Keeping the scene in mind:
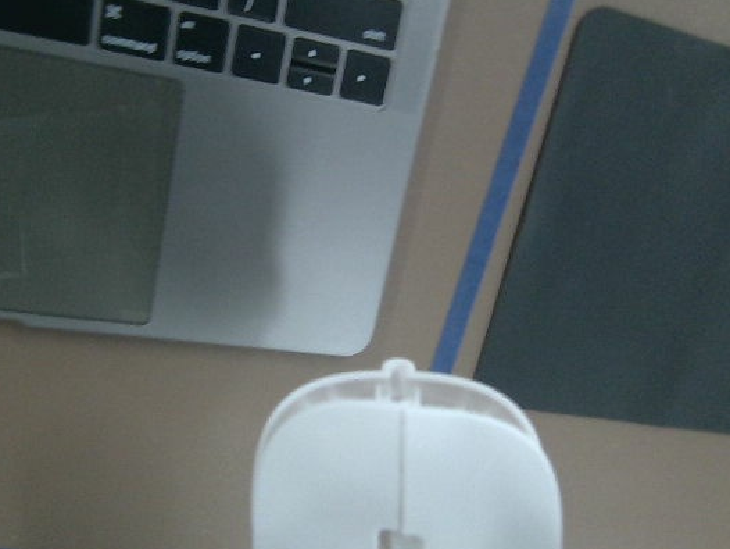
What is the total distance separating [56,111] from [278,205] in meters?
0.079

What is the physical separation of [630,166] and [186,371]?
200 millimetres

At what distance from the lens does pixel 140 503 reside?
258mm

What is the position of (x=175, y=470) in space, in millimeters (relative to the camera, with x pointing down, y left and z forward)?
(80, 77, 258)

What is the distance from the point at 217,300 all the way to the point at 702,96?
21.5cm

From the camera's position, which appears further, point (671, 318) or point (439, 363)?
point (671, 318)

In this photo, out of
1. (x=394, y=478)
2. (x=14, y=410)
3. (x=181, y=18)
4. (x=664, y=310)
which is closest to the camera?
(x=394, y=478)

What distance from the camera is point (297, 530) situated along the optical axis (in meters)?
0.135

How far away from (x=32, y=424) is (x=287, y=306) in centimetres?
10.6

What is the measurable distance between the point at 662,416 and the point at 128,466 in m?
0.242

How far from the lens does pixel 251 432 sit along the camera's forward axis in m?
0.262

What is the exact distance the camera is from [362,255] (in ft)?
0.807

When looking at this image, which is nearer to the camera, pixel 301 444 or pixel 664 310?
pixel 301 444

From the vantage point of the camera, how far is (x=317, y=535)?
0.441 ft

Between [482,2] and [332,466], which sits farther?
[482,2]

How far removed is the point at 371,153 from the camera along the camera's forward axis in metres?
0.237

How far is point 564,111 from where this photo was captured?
26.1cm

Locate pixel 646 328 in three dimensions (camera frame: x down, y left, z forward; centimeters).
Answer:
(2.4, -12.6, 29.5)

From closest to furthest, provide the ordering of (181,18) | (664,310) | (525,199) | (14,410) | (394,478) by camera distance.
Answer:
1. (394,478)
2. (181,18)
3. (14,410)
4. (525,199)
5. (664,310)

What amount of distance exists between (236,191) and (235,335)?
0.055m

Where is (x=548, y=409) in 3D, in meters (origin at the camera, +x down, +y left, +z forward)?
(0.061, -0.083, 0.293)

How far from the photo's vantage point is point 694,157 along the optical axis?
0.279 meters

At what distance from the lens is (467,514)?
0.451 feet
